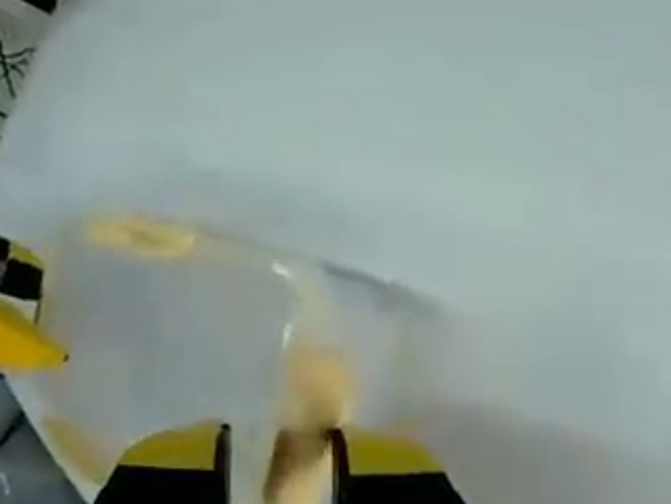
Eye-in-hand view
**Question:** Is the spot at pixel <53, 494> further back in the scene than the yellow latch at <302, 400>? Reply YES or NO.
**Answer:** YES

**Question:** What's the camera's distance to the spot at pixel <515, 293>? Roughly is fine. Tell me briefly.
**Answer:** 16 centimetres or so.

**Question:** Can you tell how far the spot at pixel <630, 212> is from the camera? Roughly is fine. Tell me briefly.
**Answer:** Close to 14 centimetres.

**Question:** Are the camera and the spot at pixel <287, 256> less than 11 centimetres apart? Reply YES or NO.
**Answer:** NO

